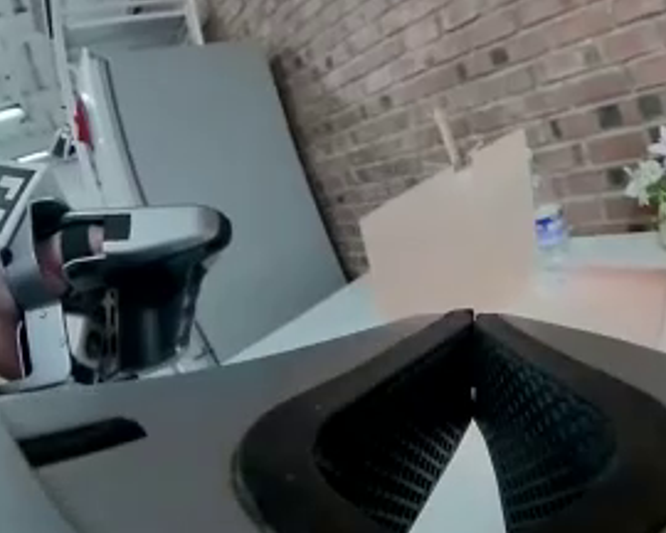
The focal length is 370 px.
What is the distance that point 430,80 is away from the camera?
2.478 feet

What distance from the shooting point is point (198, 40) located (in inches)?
58.96

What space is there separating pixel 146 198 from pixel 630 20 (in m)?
1.175

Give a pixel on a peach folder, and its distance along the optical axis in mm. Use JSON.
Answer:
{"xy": [603, 297], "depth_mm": 468}

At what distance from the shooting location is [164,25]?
1508 mm

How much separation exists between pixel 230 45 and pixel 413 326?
4.051 ft

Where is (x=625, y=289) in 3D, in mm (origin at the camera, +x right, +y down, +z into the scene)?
(409, 64, 446)

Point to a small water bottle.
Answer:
(548, 233)

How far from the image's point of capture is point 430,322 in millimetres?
115

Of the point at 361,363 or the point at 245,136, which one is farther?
the point at 245,136

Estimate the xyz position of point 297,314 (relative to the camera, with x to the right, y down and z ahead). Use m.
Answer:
(-0.113, 0.152, 1.284)

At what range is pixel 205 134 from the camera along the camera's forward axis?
107.8 centimetres

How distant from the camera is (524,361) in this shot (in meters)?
0.085

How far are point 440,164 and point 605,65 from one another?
0.469 metres

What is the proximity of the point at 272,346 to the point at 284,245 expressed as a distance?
455mm

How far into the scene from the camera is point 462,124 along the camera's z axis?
748mm

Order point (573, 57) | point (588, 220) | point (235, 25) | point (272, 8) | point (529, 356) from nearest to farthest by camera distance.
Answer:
point (529, 356) → point (573, 57) → point (588, 220) → point (272, 8) → point (235, 25)

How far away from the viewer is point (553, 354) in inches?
3.31

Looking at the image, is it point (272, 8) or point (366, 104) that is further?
point (272, 8)
